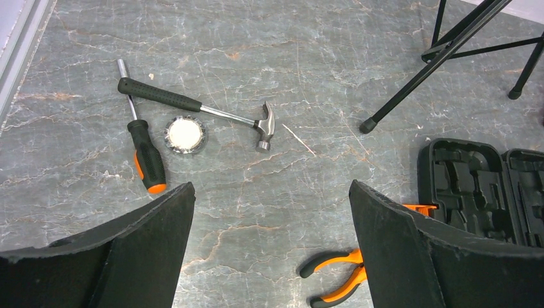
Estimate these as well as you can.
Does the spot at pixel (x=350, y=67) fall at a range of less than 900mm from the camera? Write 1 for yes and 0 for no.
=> 1
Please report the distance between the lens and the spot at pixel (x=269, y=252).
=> It's roughly 358mm from the lens.
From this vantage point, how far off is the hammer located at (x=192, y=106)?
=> 374mm or so.
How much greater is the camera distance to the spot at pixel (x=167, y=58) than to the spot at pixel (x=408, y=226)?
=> Roughly 321mm.
